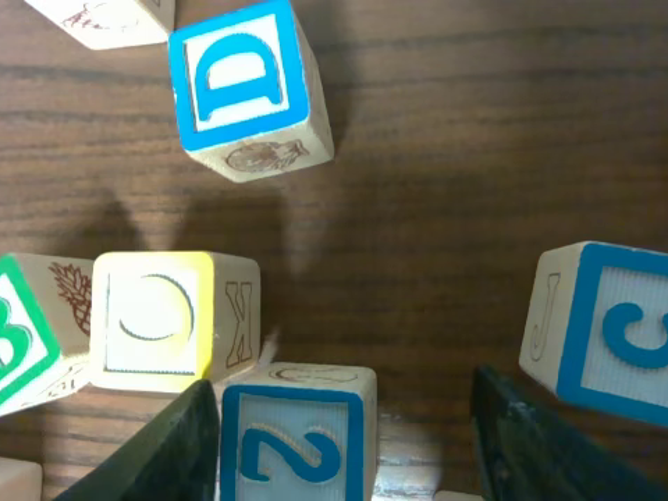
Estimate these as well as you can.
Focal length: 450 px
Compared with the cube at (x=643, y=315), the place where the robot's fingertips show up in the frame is lower.
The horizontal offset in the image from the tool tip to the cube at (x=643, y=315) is 2.1in right.
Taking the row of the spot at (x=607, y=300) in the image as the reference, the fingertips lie below it.
